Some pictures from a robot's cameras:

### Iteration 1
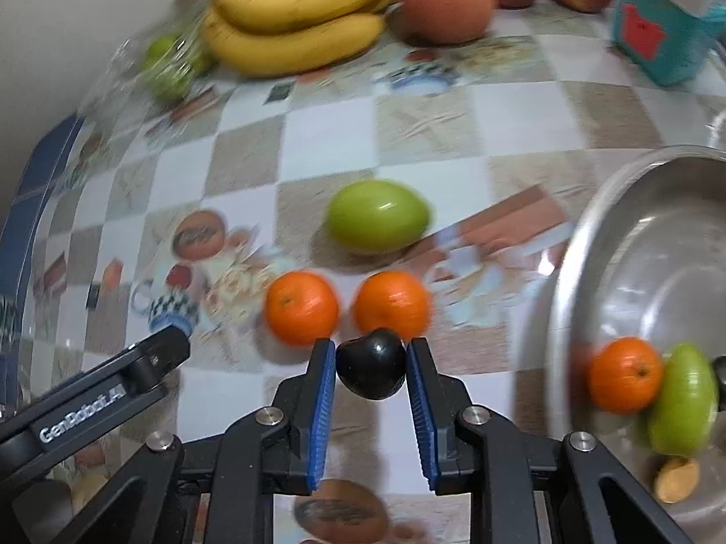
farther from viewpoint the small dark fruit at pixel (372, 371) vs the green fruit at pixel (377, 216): the green fruit

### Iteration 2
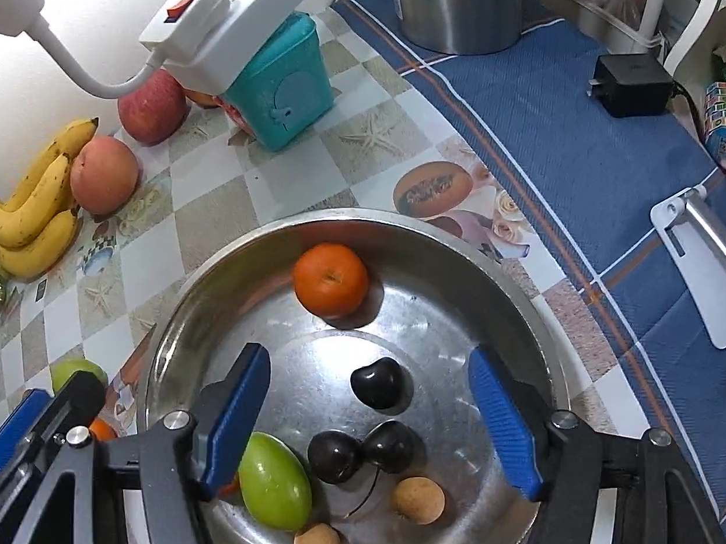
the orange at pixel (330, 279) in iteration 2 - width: 0.040 m

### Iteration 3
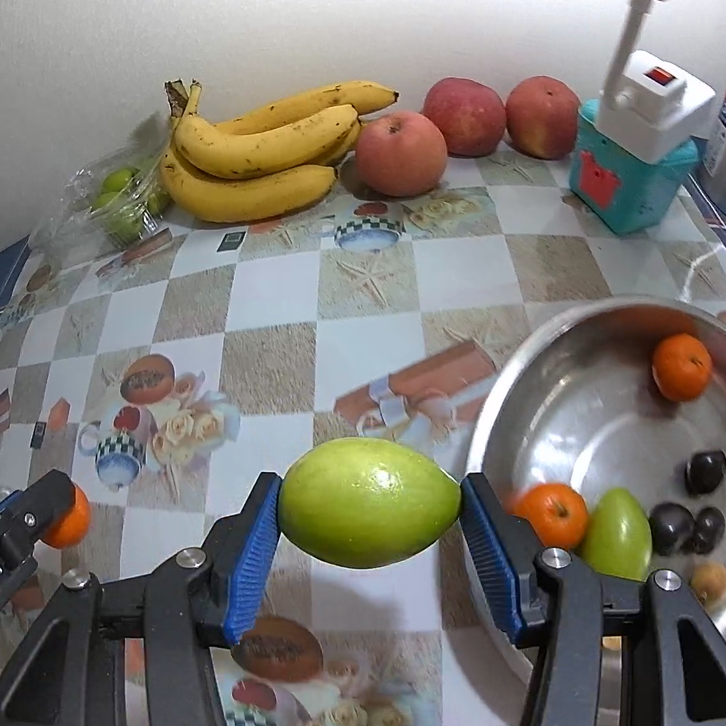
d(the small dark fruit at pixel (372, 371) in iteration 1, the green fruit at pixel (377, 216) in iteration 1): 0.078 m
